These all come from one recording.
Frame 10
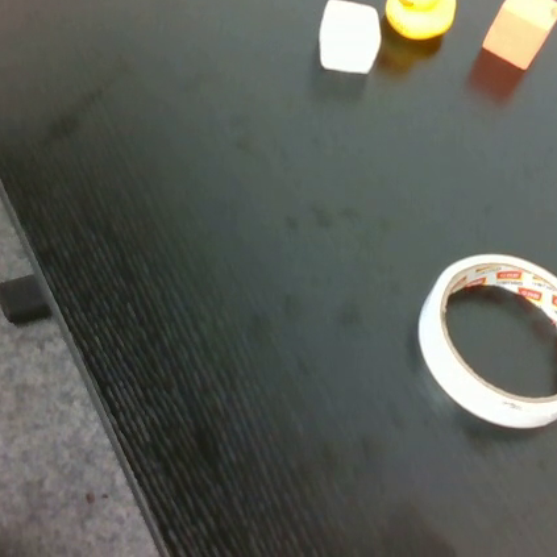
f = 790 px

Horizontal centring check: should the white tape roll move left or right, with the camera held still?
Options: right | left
left
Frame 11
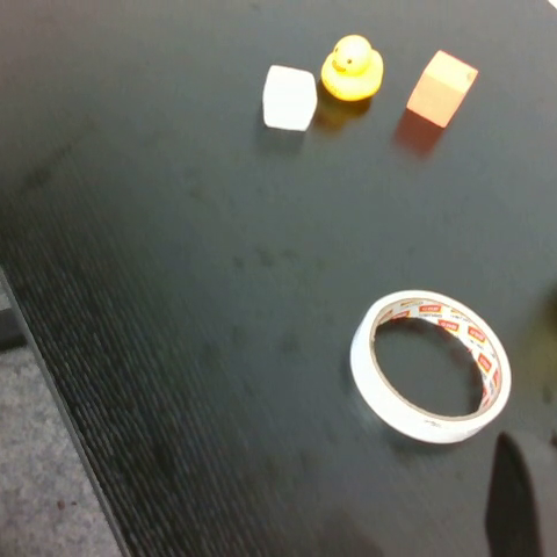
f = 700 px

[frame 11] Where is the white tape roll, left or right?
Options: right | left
right
